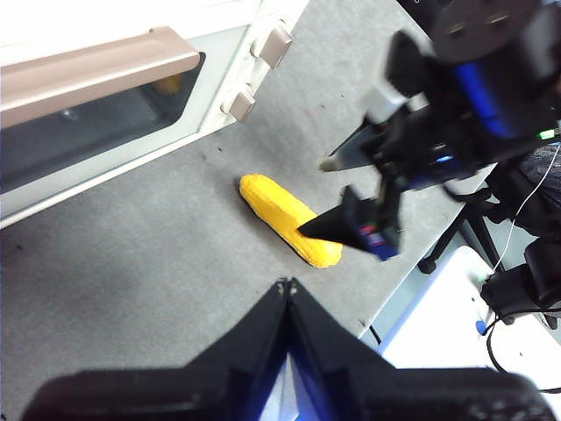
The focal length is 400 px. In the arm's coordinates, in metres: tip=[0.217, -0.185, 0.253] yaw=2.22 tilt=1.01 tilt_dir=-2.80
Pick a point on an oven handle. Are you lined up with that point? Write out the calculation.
Oven handle: at (88, 75)
Going straight down, the gripper lands at: (156, 408)
Error right in the image ≈ -0.083 m
Error up in the image ≈ 0.112 m
Image right, in the arm's axes = (cos(yaw), sin(yaw)) = (cos(2.22), sin(2.22)) = (-0.605, 0.797)
Image up, in the arm's axes = (-sin(yaw), cos(yaw)) = (-0.797, -0.605)
Move = error right × image right + error up × image up = -0.083 × (-0.605, 0.797) + 0.112 × (-0.797, -0.605) = (-0.039, -0.134) m
New position = tip + move = (0.217, -0.185) + (-0.039, -0.134) = (0.178, -0.319) m
Distance to move = √((-0.039)² + (-0.134)²) = 0.140 m
Lined up (within 0.02 m)? 0.140 ≥ 0.02, so no
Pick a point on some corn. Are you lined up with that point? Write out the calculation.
Corn: at (286, 218)
Going straight down, the gripper lands at: (156, 408)
Error right in the image ≈ 0.096 m
Error up in the image ≈ 0.176 m
Image right, in the arm's axes = (cos(yaw), sin(yaw)) = (cos(2.22), sin(2.22)) = (-0.605, 0.797)
Image up, in the arm's axes = (-sin(yaw), cos(yaw)) = (-0.797, -0.605)
Move = error right × image right + error up × image up = 0.096 × (-0.605, 0.797) + 0.176 × (-0.797, -0.605) = (-0.198, -0.030) m
New position = tip + move = (0.217, -0.185) + (-0.198, -0.030) = (0.019, -0.215) m
Distance to move = √((-0.198)² + (-0.030)²) = 0.200 m
Lined up (within 0.02 m)? 0.200 ≥ 0.02, so no
